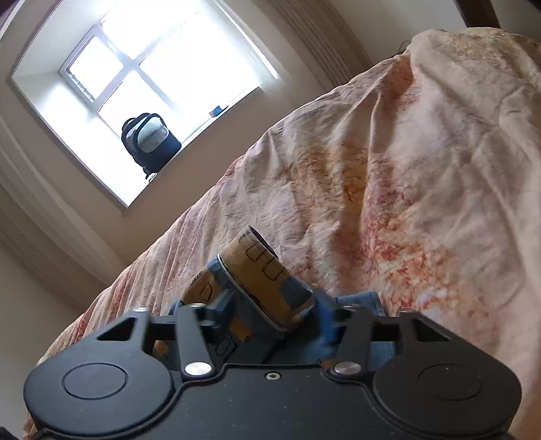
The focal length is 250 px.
The spot at pixel [160, 304] nearer to the lens than the spot at pixel [141, 163]? Answer: yes
Need depth of the spot at pixel [202, 47] from the camera. Answer: 156.9 cm
Guess how far the spot at pixel [386, 34] is from the lens. Answer: 81.1 cm
Compute the depth of the spot at pixel [384, 131] in camera coordinates. Answer: 26.1 cm
Seen from the camera, which is farther off, the spot at pixel [164, 110] or the spot at pixel [373, 126]? Answer: the spot at pixel [164, 110]
